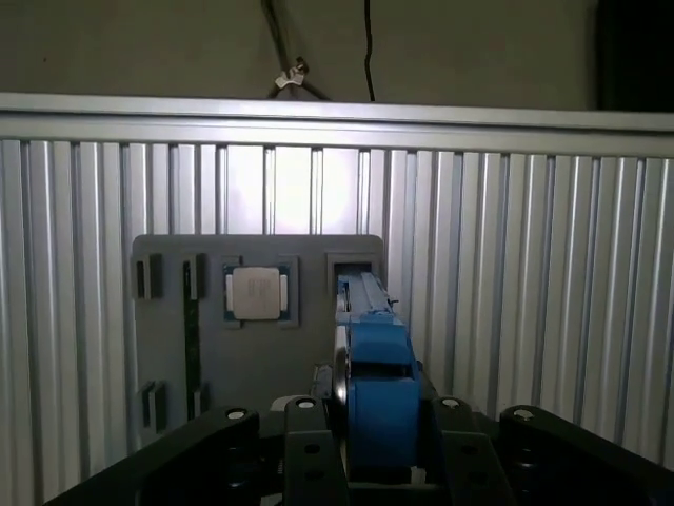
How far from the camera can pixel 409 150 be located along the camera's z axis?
34.6 cm

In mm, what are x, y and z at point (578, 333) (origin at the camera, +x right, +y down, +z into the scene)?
(212, 66, 363)

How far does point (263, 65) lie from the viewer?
107.2cm

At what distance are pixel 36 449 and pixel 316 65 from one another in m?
1.000

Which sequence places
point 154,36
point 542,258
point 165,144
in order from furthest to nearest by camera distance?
point 154,36
point 542,258
point 165,144

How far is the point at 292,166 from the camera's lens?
34.3cm

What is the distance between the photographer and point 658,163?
35.4 cm

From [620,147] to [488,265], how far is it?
0.497 feet

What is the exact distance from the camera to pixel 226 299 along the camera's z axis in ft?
1.095

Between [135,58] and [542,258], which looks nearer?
[542,258]

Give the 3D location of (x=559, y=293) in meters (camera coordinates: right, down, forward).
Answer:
(0.193, 0.031, 0.360)

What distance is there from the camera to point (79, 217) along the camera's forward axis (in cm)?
34.6

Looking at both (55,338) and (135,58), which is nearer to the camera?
(55,338)

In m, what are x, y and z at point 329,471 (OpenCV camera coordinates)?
(-0.002, 0.042, 0.081)

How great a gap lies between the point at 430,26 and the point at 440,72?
0.121 meters

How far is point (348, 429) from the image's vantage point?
121mm

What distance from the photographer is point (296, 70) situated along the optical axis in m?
0.836

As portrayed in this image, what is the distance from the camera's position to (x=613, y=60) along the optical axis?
106.5 cm

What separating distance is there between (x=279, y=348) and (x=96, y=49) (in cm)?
111.4

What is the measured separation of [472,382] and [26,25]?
53.72 inches

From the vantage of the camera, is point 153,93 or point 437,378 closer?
point 437,378

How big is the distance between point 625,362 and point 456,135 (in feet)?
0.829

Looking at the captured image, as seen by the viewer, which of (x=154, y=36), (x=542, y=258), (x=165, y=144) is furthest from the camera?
(x=154, y=36)
